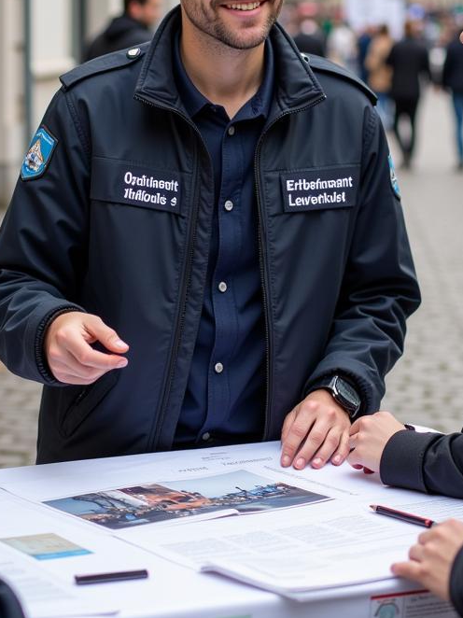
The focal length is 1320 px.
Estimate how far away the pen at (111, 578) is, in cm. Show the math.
Opposite edges: (74, 581), (148, 574)
Actual size across the line of sight ≈ 10.9 cm
Size in the image = sqrt((148 - 74)^2 + (581 - 574)^2) = 74 px
Depth = focal length * actual size / size in the image = 1320 * 10.9 / 74 = 194.4 cm
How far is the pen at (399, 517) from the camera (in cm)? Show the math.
Opposite edges: (370, 506), (433, 525)
Actual size across the line of sight ≈ 11.1 cm
Size in the image = sqrt((433 - 370)^2 + (525 - 506)^2) = 66 px
Depth = focal length * actual size / size in the image = 1320 * 11.1 / 66 = 222.0 cm
